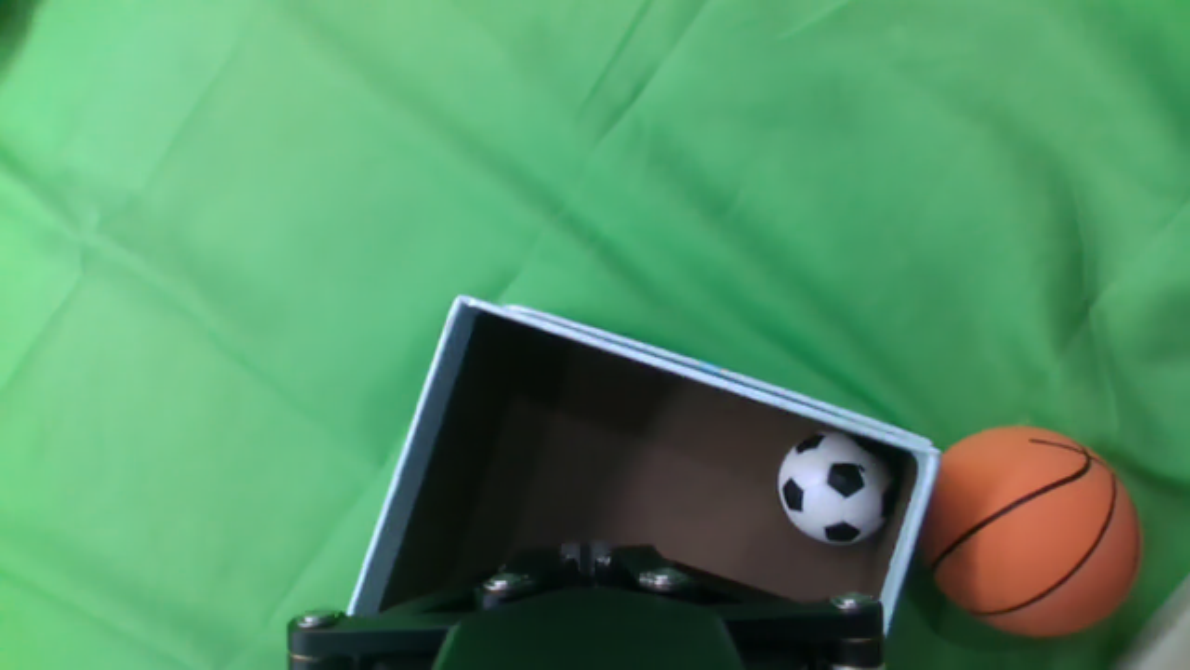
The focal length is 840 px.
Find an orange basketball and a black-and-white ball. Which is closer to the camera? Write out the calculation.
Orange basketball: pixel (1031, 533), depth ≈ 22.4 cm
Black-and-white ball: pixel (837, 486), depth ≈ 25.6 cm
Compare the depths: 22.4 < 25.6
Closer to the camera: orange basketball
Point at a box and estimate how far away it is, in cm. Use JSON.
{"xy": [588, 438], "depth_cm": 31.5}
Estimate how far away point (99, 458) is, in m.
0.380
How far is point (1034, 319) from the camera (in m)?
0.280
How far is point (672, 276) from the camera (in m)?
0.317
